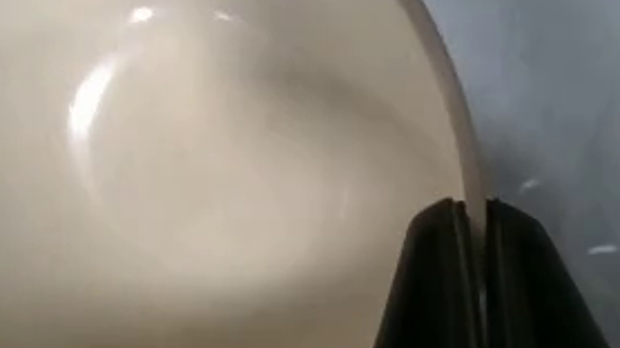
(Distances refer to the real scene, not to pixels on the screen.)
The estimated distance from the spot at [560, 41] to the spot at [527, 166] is 0.106 meters.
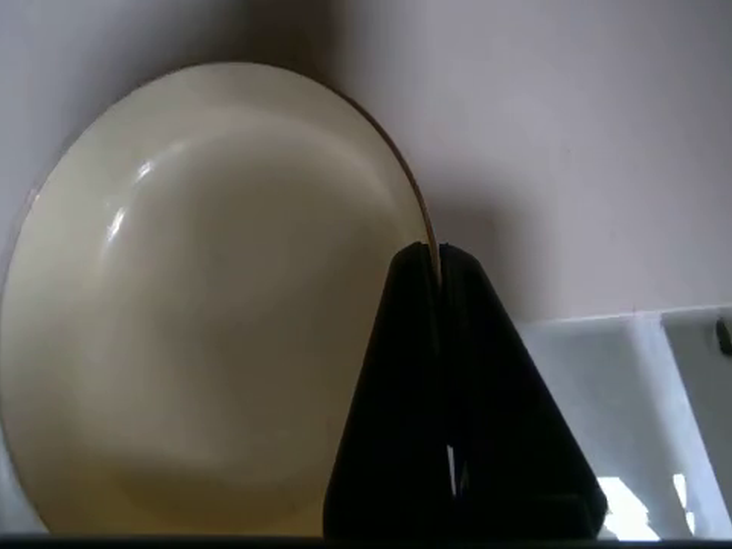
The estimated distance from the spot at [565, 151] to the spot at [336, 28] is 0.090 meters.
